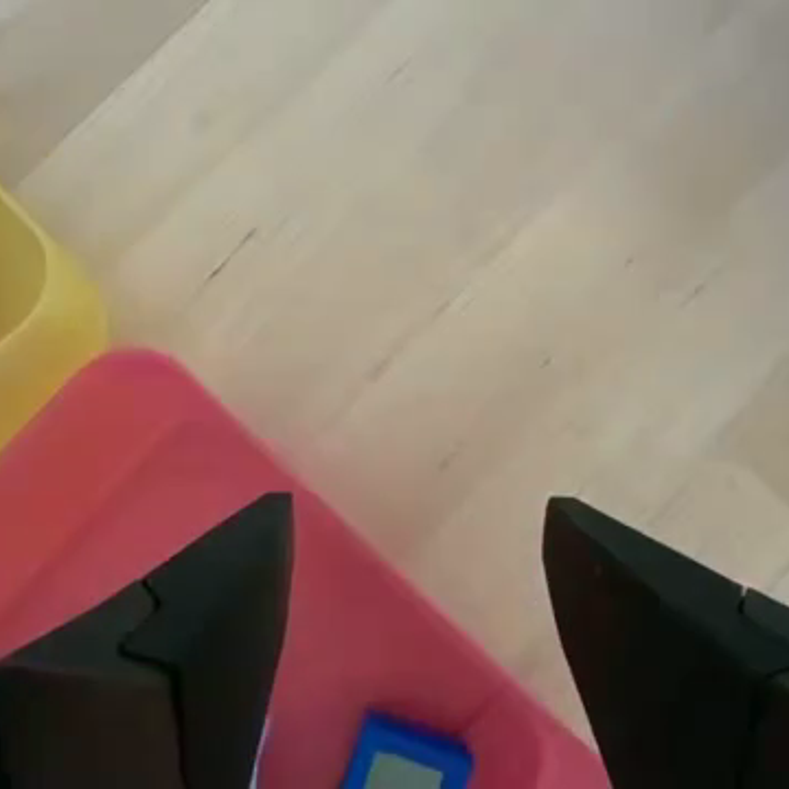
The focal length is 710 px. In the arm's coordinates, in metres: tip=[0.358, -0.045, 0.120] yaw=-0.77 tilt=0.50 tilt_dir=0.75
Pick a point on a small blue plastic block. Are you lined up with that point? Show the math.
Small blue plastic block: at (410, 757)
Spot straight below the gripper: (372, 519)
Offset right in the picture: about 0.010 m
Offset up in the picture: about -0.071 m
Picture right, in the arm's axes = (cos(yaw), sin(yaw)) = (cos(-0.77), sin(-0.77)) = (0.718, -0.696)
Picture up, in the arm's axes = (-sin(yaw), cos(yaw)) = (0.696, 0.718)
Move = offset right * picture right + offset up * picture up = 0.010 * (0.718, -0.696) + (-0.071) * (0.696, 0.718) = (-0.042, -0.058) m
Goal = tip + move = (0.358, -0.045) + (-0.042, -0.058) = (0.316, -0.103) m
Distance to move = sqrt((-0.042)^2 + (-0.058)^2) = 0.072 m
Lined up (within 0.02 m)? 0.072 >= 0.02, so no
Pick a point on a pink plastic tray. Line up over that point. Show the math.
Pink plastic tray: at (132, 467)
Spot straight below the gripper: (372, 519)
Offset right in the picture: about -0.079 m
Offset up in the picture: about 0.017 m
Picture right, in the arm's axes = (cos(yaw), sin(yaw)) = (cos(-0.77), sin(-0.77)) = (0.718, -0.696)
Picture up, in the arm's axes = (-sin(yaw), cos(yaw)) = (0.696, 0.718)
Move = offset right * picture right + offset up * picture up = -0.079 * (0.718, -0.696) + 0.017 * (0.696, 0.718) = (-0.045, 0.067) m
Goal = tip + move = (0.358, -0.045) + (-0.045, 0.067) = (0.313, 0.022) m
Distance to move = sqrt((-0.045)^2 + 0.067^2) = 0.081 m
Lined up already (within 0.02 m)? 0.081 >= 0.02, so no
